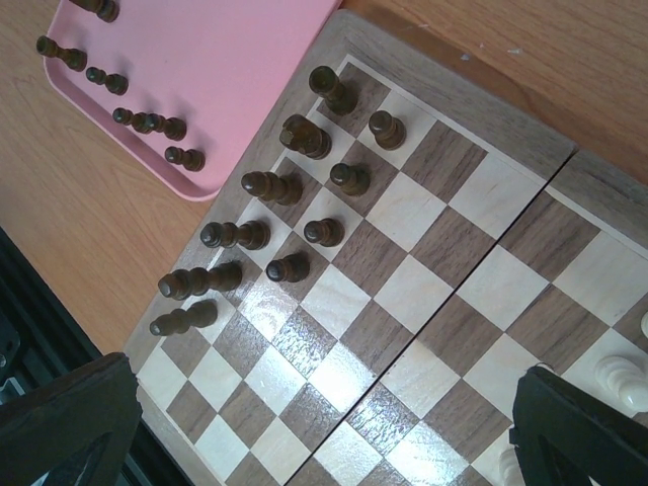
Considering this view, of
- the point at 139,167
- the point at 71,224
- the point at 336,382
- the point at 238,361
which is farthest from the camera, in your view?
the point at 71,224

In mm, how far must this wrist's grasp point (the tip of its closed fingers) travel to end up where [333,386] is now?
130

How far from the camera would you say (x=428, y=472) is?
20.0 centimetres

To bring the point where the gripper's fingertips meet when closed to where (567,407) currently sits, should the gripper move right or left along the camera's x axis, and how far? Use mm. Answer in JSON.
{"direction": "right", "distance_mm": 43}

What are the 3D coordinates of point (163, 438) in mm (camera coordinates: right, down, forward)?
(-109, 133, 265)

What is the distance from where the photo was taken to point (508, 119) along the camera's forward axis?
18.3 cm

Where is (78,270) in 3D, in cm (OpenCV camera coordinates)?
(-20.6, 2.4, 32.9)

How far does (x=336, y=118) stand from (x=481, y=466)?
0.191 m

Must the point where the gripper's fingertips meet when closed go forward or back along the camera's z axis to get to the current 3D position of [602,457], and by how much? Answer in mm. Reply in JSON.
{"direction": "back", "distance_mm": 32}

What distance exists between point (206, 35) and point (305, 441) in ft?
0.892

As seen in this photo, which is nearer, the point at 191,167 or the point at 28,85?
the point at 191,167

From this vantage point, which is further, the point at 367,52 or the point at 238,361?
the point at 238,361

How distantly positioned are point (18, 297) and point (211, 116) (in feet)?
0.869

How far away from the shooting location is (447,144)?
19.4 cm

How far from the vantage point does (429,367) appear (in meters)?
0.198

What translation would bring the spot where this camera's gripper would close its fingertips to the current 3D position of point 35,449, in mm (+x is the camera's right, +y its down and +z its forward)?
(-46, -1, -33)

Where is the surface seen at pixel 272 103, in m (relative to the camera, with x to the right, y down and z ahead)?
(-0.033, -0.089, 0.255)

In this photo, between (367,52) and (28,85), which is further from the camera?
(28,85)

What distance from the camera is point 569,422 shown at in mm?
71

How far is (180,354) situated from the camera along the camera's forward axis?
258mm

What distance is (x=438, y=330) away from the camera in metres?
0.196

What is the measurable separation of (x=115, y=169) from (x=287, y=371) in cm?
21.2

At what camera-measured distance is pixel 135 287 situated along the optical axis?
0.306 meters

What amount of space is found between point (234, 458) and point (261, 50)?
25.9 centimetres

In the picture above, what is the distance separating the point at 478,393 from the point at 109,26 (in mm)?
364

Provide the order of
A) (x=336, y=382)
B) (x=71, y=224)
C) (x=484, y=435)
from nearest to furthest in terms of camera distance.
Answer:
(x=484, y=435) < (x=336, y=382) < (x=71, y=224)

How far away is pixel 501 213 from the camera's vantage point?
0.185 m
